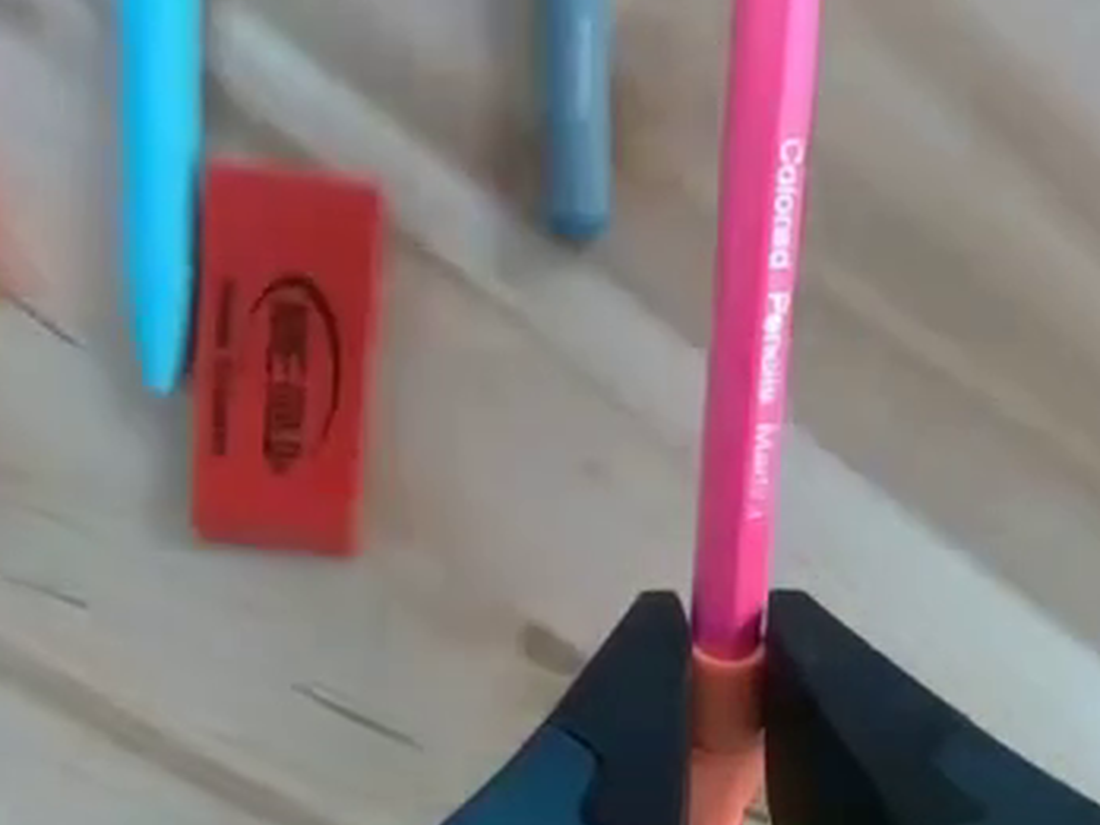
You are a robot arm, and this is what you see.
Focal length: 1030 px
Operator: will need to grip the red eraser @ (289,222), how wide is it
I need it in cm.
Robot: Roughly 2.1cm
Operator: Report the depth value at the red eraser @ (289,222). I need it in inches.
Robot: Roughly 4.9in
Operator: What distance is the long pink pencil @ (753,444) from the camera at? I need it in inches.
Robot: Roughly 3.7in
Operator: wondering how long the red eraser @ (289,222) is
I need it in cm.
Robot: Roughly 4.9cm
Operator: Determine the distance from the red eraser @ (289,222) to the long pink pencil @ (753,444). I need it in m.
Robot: Roughly 0.067m
